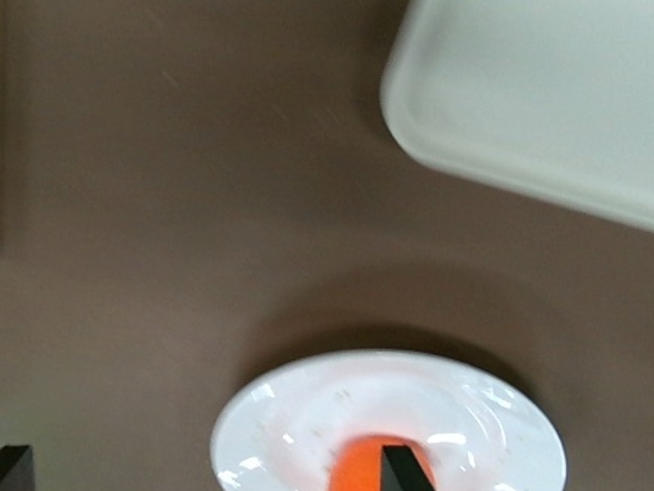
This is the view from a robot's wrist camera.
the orange vertical displacement from end effector boresight, wrist camera ... Down by 11.4 cm.
required lateral move for the plate at x=494, y=449 ... Right.
tool tip to the plate at x=494, y=449 along axis ... 21.6 cm.
sensor-to-orange distance ... 37.5 cm.
